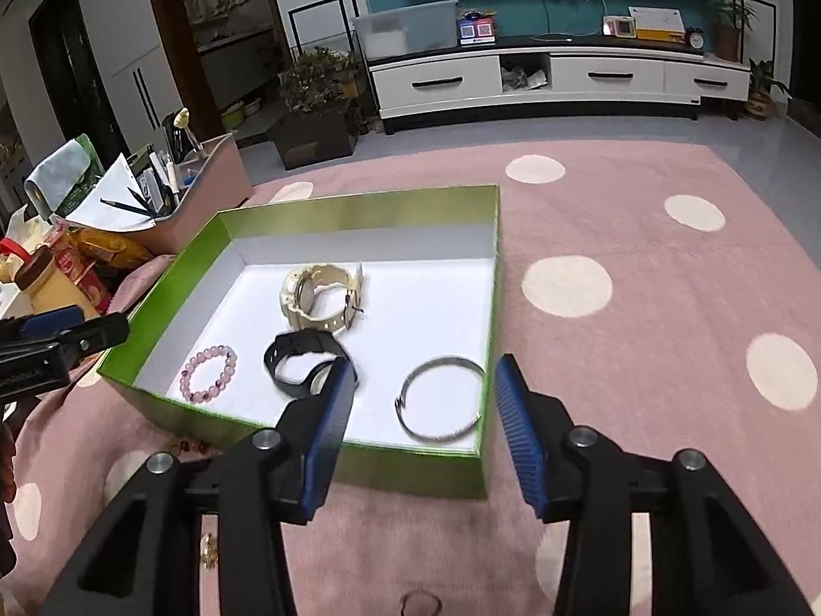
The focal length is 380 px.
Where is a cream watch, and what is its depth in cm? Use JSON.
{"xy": [299, 292], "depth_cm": 28.9}
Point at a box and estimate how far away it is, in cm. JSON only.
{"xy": [426, 248], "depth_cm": 33.0}
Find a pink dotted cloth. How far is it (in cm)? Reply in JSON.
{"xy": [657, 370], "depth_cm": 21.4}
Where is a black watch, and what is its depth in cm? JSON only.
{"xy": [309, 340], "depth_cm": 27.5}
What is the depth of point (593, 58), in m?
1.459
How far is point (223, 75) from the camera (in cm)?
259.9
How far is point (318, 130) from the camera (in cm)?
167.5
